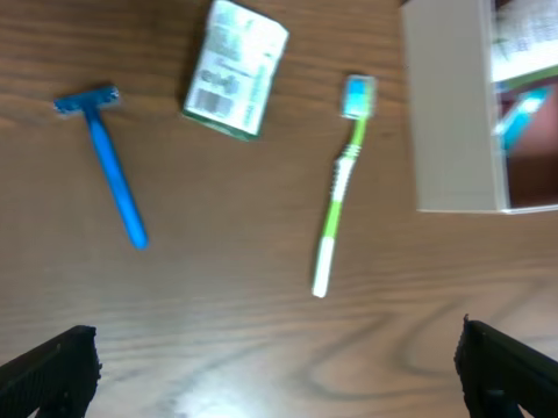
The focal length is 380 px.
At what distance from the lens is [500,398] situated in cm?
7.9

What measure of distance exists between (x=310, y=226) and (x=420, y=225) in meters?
0.111

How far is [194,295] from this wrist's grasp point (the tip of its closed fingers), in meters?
0.204

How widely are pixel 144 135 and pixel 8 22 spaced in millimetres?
112

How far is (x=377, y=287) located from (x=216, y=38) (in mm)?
243

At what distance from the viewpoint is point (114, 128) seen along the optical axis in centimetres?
26.8

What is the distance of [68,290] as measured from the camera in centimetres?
25.8

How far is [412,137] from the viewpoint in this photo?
350 mm

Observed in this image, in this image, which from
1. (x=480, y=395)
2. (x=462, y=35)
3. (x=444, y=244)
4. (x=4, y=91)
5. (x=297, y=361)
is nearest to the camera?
(x=480, y=395)

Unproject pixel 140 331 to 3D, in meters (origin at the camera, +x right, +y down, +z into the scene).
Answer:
(-0.102, 0.090, 0.274)

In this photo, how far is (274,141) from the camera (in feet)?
1.011

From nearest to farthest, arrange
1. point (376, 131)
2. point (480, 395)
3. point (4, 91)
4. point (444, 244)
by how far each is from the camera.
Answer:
point (480, 395) → point (4, 91) → point (376, 131) → point (444, 244)

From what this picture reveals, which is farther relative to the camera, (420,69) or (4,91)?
(420,69)

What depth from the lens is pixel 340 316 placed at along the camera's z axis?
0.328m

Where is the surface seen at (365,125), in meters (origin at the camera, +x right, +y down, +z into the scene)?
(0.076, -0.074, 0.336)

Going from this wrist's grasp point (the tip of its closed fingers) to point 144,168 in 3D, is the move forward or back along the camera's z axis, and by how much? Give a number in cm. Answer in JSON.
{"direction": "forward", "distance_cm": 18.0}

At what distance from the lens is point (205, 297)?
0.290 meters

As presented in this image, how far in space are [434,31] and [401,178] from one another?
12.4 centimetres

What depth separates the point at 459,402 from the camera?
37.1 centimetres

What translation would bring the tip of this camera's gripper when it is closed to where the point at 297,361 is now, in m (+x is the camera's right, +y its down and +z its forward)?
(0.018, 0.094, 0.219)

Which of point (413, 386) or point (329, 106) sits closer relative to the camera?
point (329, 106)

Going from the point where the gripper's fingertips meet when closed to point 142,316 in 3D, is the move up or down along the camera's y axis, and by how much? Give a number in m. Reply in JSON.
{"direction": "down", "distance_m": 0.045}

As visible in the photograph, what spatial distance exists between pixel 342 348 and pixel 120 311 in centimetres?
18.6

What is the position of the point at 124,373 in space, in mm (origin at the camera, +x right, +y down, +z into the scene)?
(-112, 120, 270)

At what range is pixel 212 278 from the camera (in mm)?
292

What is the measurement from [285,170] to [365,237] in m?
0.095

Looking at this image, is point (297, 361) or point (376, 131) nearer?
point (297, 361)
